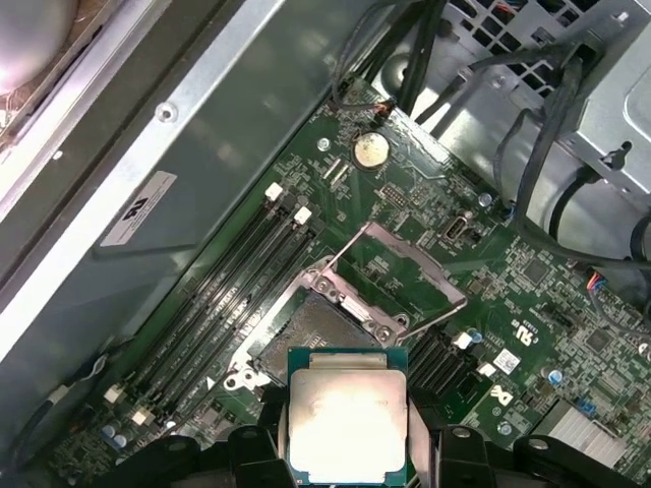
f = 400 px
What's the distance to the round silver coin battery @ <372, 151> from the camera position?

Somewhere near 23.4 cm.

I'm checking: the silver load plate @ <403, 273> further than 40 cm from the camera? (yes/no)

no

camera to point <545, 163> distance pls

That's 25.5 cm.

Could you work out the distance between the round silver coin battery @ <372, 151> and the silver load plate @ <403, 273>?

Looks like 7.5 cm.

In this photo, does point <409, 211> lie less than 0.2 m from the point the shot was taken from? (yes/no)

no

